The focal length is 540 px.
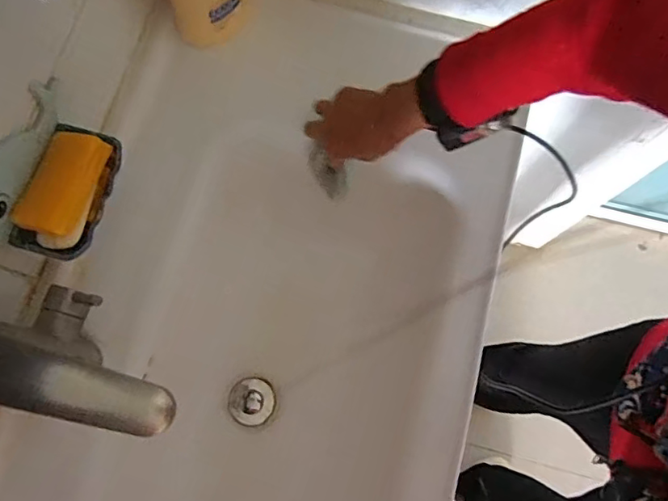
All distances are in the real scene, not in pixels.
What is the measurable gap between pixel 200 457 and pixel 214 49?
493 millimetres

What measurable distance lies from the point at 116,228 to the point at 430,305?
0.413 metres

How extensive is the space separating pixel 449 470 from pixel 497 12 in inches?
22.23

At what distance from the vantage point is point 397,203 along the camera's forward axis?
0.706 metres

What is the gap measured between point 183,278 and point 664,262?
126.5cm

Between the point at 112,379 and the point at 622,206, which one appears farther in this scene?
the point at 622,206

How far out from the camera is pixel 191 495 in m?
0.635

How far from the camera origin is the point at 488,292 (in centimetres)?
70.4

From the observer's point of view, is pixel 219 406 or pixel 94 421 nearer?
pixel 94 421

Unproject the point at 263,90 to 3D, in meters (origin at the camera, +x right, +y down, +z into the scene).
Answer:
(-0.087, -0.198, 0.666)

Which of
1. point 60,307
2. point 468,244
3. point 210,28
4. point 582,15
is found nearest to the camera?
point 582,15

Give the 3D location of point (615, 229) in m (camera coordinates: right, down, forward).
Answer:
(0.727, -0.055, 1.399)

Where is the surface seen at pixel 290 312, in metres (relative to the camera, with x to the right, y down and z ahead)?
(-0.059, 0.083, 0.729)

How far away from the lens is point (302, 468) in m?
0.671

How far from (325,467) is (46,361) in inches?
15.93

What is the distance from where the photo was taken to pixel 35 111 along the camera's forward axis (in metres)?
0.500

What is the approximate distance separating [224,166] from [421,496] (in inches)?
18.77

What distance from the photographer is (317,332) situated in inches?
28.65

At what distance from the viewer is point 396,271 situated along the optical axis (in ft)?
2.380

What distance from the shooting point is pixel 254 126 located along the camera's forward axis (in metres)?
0.682

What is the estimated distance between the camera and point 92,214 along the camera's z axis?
0.512 meters

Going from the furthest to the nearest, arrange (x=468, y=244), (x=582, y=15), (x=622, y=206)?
(x=622, y=206) > (x=468, y=244) > (x=582, y=15)

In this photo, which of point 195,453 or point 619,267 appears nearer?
point 195,453
